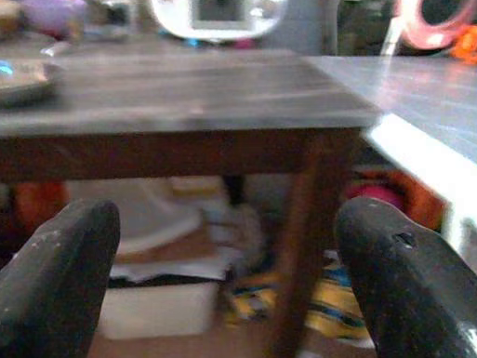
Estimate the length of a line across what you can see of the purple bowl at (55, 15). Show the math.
Physical size: about 11.7 cm
Edges: (26, 15), (85, 15)
Size in the image = 85 - 26 = 59 px
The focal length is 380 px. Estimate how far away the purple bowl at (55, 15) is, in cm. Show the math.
Depth = focal length * physical size / size in the image = 380 * 11.7 / 59 = 75.4 cm
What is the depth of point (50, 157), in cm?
43.8
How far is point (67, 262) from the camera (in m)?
0.068
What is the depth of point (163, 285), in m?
0.846
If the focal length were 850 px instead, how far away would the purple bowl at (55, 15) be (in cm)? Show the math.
Depth = focal length * physical size / size in the image = 850 * 11.7 / 59 = 168.6 cm
